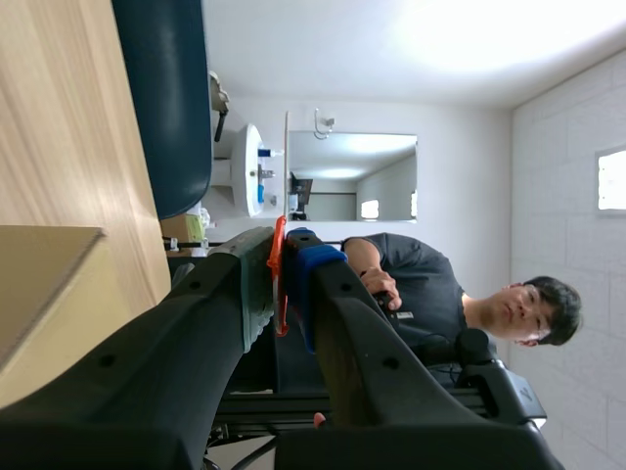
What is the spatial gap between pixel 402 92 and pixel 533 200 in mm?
1119

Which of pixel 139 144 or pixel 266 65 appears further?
pixel 266 65

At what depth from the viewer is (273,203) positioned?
264.9 centimetres

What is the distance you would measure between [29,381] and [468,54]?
2.279 m

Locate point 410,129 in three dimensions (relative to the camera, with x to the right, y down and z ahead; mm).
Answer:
(647, -729, 2707)

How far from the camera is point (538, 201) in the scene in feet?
8.088

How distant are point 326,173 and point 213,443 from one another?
2.460 metres

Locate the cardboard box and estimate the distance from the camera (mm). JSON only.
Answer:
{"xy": [39, 279], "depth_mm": 145}

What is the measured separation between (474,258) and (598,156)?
40.12 inches

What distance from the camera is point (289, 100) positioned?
8.727ft

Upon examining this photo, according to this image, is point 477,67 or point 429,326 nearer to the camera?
point 429,326

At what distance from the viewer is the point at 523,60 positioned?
201.5 centimetres

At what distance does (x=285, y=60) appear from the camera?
211.5cm

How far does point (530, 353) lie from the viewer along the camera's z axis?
2.505 metres

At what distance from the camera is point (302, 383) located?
3.198 ft

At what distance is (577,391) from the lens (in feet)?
6.944

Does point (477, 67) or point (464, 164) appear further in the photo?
point (464, 164)

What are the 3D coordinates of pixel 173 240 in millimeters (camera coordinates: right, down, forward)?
(-746, 39, 1966)
